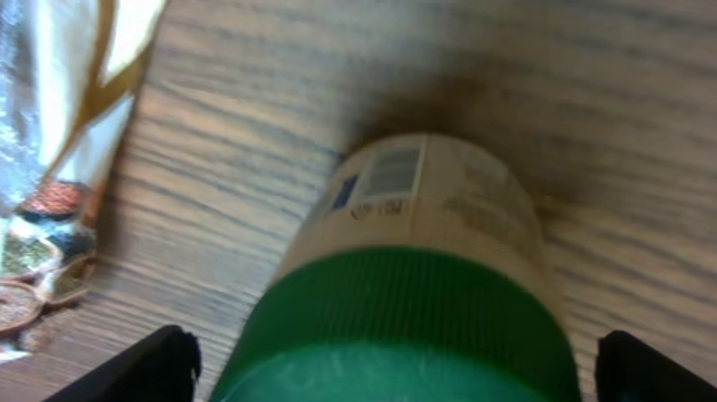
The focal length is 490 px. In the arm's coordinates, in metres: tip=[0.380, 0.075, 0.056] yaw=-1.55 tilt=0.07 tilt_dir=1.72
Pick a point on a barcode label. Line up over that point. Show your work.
Barcode label: at (389, 182)
Going straight down, the gripper lands at: (422, 203)
Offset right in the picture ≈ -0.005 m
Offset up in the picture ≈ 0.025 m
Picture right, in the arm's axes = (cos(yaw), sin(yaw)) = (cos(-1.55), sin(-1.55)) = (0.021, -1.000)
Picture up, in the arm's axes = (-sin(yaw), cos(yaw)) = (1.000, 0.021)
Move = offset right × picture right + offset up × picture up = -0.005 × (0.021, -1.000) + 0.025 × (1.000, 0.021) = (0.025, 0.006) m
Target = tip + move = (0.380, 0.075) + (0.025, 0.006) = (0.405, 0.081) m
Distance to move = √(0.025² + 0.006²) = 0.026 m
Lined up to begin with (within 0.02 m)? 0.026 ≥ 0.02, so no
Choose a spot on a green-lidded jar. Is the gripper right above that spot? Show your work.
Green-lidded jar: at (402, 351)
Going straight down, the gripper lands at: (422, 203)
Offset right in the picture ≈ 0.001 m
Offset up in the picture ≈ 0.022 m (measured parallel to the ground, though from here the point appears below the landing spot)
Picture right, in the arm's axes = (cos(yaw), sin(yaw)) = (cos(-1.55), sin(-1.55)) = (0.021, -1.000)
Picture up, in the arm's axes = (-sin(yaw), cos(yaw)) = (1.000, 0.021)
Move = offset right × picture right + offset up × picture up = 0.001 × (0.021, -1.000) + 0.022 × (1.000, 0.021) = (0.022, -0.001) m
Target = tip + move = (0.380, 0.075) + (0.022, -0.001) = (0.402, 0.074) m
Distance to move = √(0.022² + (-0.001)²) = 0.022 m
Lined up (within 0.02 m)? 0.022 ≥ 0.02, so no
